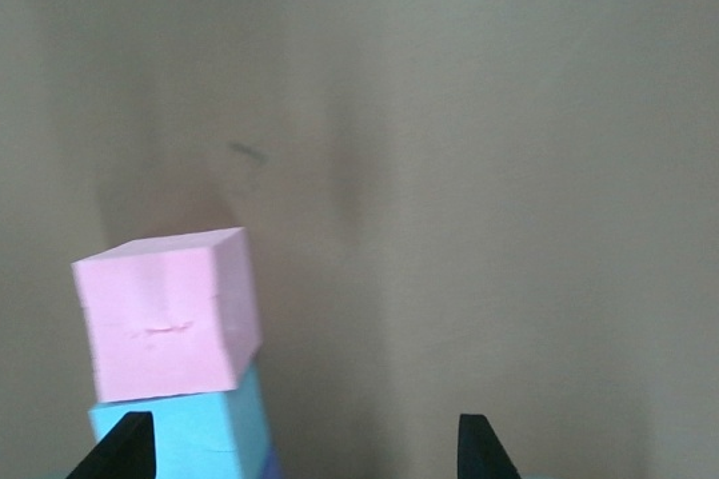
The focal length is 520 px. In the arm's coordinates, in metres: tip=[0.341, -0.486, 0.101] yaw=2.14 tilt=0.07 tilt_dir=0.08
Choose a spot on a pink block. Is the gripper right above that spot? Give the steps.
Pink block: pixel (170, 308)
Spot straight below the gripper: (327, 333)
Error right in the picture ≈ -0.060 m
Error up in the picture ≈ 0.030 m
Picture right, in the arm's axes = (cos(yaw), sin(yaw)) = (cos(2.14), sin(2.14)) = (-0.539, 0.842)
Picture up, in the arm's axes = (-sin(yaw), cos(yaw)) = (-0.842, -0.539)
Move = error right × picture right + error up × picture up = -0.060 × (-0.539, 0.842) + 0.030 × (-0.842, -0.539) = (0.007, -0.067) m
New position = tip + move = (0.341, -0.486) + (0.007, -0.067) = (0.348, -0.553) m
Distance to move = √(0.007² + (-0.067)²) = 0.067 m
Lined up (within 0.02 m)? 0.067 ≥ 0.02, so no
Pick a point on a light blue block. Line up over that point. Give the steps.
Light blue block: pixel (211, 436)
Spot straight below the gripper: (327, 333)
Error right in the picture ≈ -0.047 m
Error up in the picture ≈ -0.028 m
Picture right, in the arm's axes = (cos(yaw), sin(yaw)) = (cos(2.14), sin(2.14)) = (-0.539, 0.842)
Picture up, in the arm's axes = (-sin(yaw), cos(yaw)) = (-0.842, -0.539)
Move = error right × picture right + error up × picture up = -0.047 × (-0.539, 0.842) + (-0.028) × (-0.842, -0.539) = (0.049, -0.024) m
New position = tip + move = (0.341, -0.486) + (0.049, -0.024) = (0.390, -0.510) m
Distance to move = √(0.049² + (-0.024)²) = 0.055 m
Lined up before moving (within 0.02 m)? 0.055 ≥ 0.02, so no
